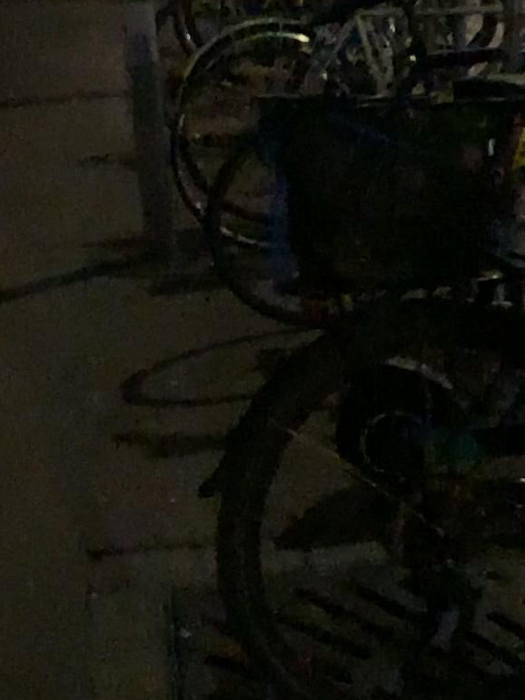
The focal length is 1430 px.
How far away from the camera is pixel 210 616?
264cm

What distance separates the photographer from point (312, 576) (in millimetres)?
2628

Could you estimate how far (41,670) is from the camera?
2.51m

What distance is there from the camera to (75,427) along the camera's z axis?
340 centimetres

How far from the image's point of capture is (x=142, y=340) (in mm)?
3929
